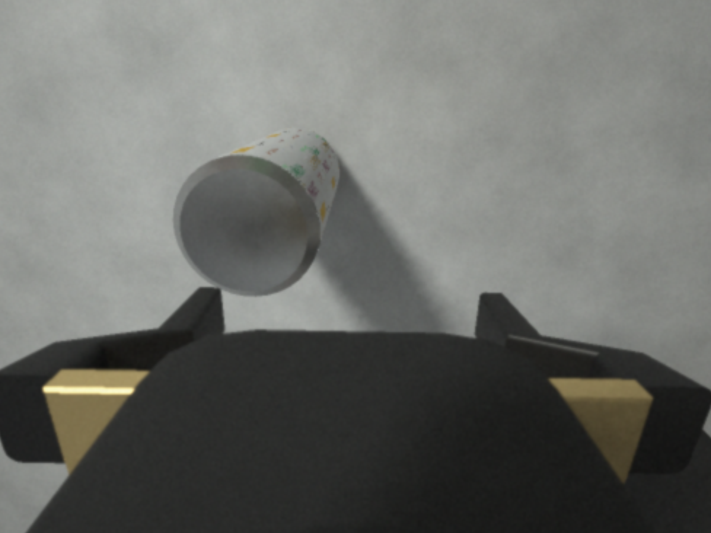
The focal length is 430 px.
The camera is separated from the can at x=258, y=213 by 150 mm.
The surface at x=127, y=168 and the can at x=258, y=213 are 177 mm apart.
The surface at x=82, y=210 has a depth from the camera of 290 mm.
